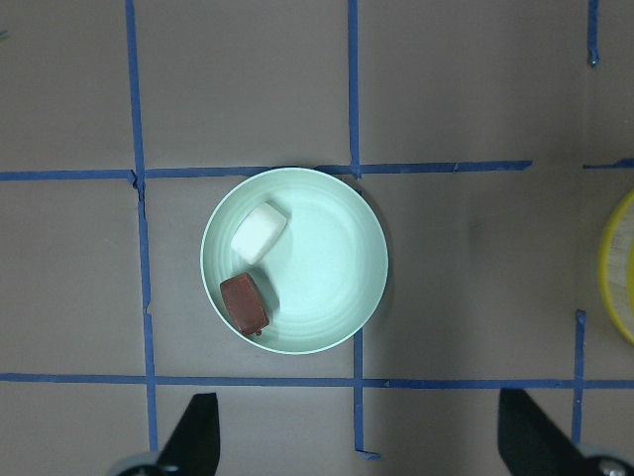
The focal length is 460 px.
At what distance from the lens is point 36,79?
50.4 cm

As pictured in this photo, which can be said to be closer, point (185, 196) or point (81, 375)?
point (185, 196)

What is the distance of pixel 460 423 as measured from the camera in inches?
21.02

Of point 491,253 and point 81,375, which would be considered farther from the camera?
point 81,375

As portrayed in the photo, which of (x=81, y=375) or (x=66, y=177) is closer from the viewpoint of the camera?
(x=66, y=177)

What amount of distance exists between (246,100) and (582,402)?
50.2 centimetres

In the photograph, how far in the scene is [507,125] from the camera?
1.557ft

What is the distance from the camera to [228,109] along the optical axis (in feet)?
1.63

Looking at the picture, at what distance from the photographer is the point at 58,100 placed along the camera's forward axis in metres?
0.51

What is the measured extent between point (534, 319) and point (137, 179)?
46.6cm

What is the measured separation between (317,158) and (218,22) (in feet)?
0.57

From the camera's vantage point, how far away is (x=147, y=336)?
54.4cm

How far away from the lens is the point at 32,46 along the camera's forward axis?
0.50 metres

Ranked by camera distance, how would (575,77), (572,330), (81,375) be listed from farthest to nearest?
1. (81,375)
2. (572,330)
3. (575,77)

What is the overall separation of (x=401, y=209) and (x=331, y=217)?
0.251ft

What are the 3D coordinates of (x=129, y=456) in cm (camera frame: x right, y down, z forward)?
(-24.5, 27.1, 57.6)

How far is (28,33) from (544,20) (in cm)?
53.9

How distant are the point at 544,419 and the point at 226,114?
1.457 feet

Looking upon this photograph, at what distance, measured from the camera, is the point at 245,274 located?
49.2 centimetres

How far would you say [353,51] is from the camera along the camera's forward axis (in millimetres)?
477

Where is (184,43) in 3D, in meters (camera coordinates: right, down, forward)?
(-0.148, -0.208, 0.488)

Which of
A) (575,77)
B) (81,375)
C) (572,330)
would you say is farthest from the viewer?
(81,375)

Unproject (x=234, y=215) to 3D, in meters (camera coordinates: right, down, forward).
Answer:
(-0.099, -0.026, 0.506)
